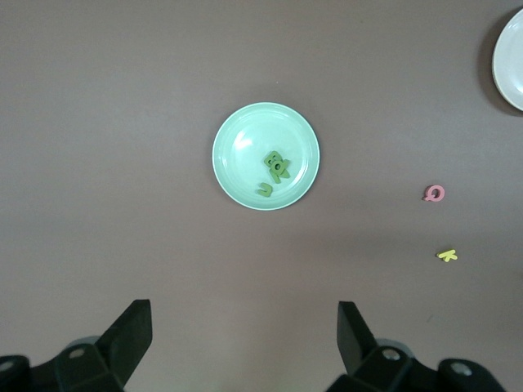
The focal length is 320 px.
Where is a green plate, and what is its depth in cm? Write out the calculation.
Location: (262, 128)
Edges: (212, 156), (319, 156)
Apparent size = 319 - 212 = 107 px
Real size ~ 19.8 cm
Distance = focal length * real size / apparent size = 320 * 19.8 / 107 = 59.2 cm
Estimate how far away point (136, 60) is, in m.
0.595
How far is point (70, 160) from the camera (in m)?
0.625
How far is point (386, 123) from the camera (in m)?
0.601
